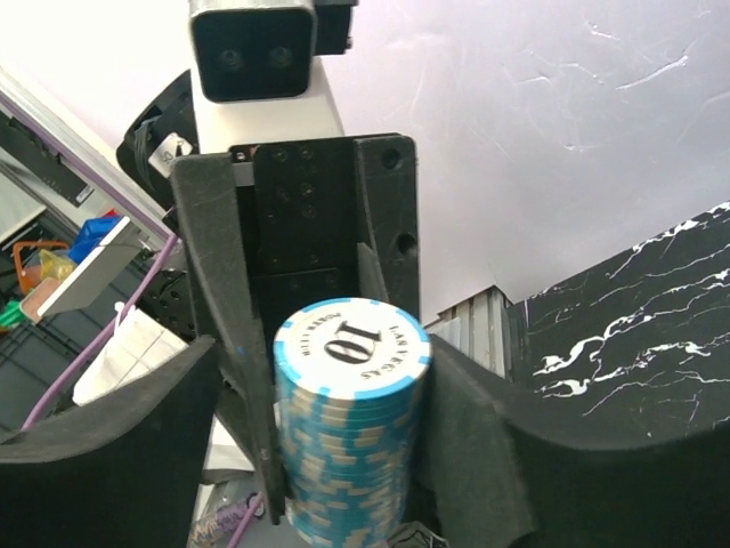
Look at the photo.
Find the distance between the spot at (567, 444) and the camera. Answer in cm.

6.4 cm

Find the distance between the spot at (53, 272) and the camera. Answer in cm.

241.9 cm

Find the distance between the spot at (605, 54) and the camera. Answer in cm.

49.5 cm

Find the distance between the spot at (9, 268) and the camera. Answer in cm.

265.9 cm

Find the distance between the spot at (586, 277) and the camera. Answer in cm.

58.2 cm

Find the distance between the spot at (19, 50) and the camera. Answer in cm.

55.7 cm

